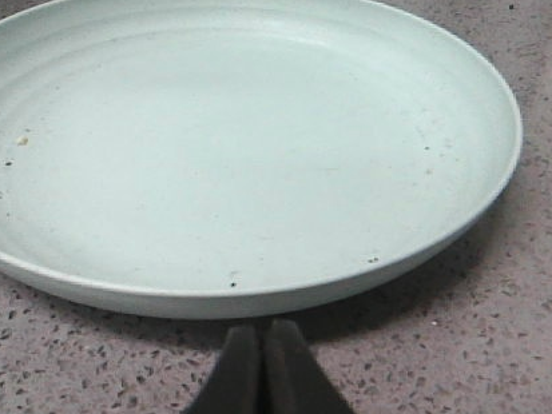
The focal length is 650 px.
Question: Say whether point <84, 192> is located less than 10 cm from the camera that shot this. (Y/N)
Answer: N

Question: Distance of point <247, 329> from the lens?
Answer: ~11.2 cm

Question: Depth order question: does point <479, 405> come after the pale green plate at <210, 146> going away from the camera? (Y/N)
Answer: N

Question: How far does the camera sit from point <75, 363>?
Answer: ~16.5 cm

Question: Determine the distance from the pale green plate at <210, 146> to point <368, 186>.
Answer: ~6.0 cm

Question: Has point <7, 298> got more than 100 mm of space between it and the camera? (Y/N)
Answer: Y

